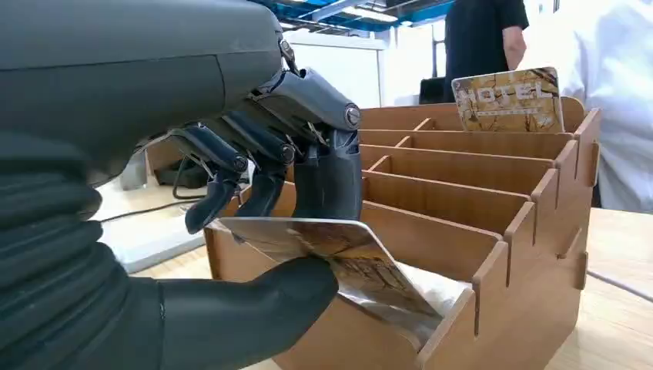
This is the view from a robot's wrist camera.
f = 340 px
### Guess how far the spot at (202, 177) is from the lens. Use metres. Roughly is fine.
0.72 metres

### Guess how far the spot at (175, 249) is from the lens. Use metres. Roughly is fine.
0.35 metres

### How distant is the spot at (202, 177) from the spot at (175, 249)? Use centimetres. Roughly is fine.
39 centimetres

